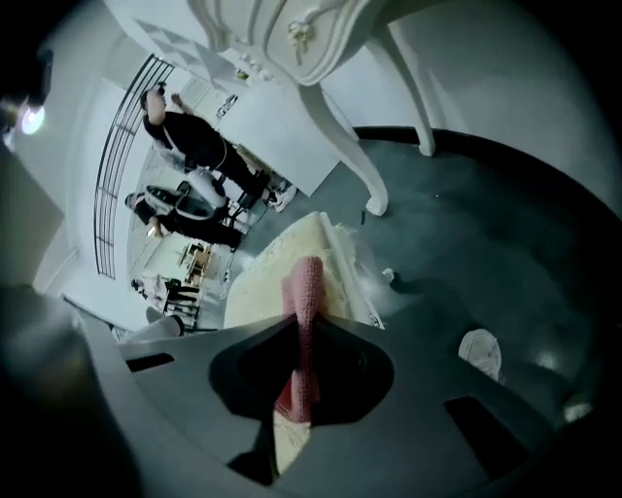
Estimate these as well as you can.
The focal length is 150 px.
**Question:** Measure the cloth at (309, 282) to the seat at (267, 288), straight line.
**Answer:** I'd say 8.8 cm.

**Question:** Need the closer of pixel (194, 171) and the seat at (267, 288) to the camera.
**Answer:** Pretty sure it's the seat at (267, 288).

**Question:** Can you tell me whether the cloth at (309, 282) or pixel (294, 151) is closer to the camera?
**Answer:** The cloth at (309, 282) is nearer the lens.

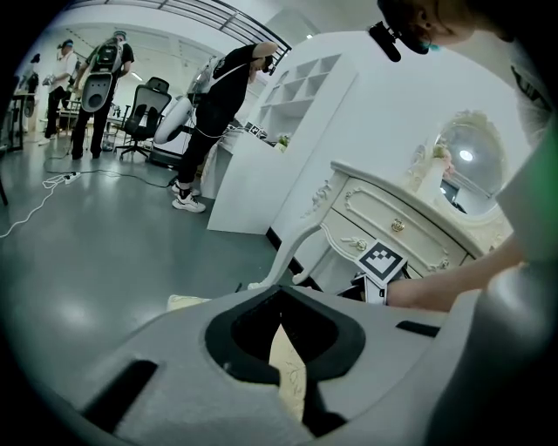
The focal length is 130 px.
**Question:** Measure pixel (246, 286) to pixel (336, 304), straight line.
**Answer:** I'd say 74.4 cm.

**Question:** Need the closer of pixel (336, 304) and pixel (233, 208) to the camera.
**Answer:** Pretty sure it's pixel (336, 304).

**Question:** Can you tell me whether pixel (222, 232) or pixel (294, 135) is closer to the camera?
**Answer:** Pixel (294, 135) is nearer the lens.

